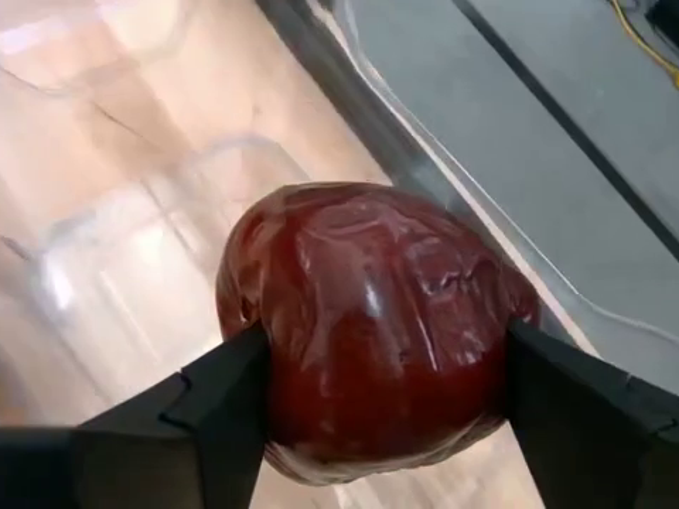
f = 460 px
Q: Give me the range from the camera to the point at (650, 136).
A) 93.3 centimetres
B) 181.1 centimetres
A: B
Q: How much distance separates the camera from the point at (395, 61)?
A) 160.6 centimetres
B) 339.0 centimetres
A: A
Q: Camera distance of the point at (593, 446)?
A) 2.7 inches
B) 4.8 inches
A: A
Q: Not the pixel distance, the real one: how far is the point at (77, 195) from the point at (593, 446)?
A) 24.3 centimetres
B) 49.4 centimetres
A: A
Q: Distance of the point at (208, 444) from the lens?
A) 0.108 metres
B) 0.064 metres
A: B
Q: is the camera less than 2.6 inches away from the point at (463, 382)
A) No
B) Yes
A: A
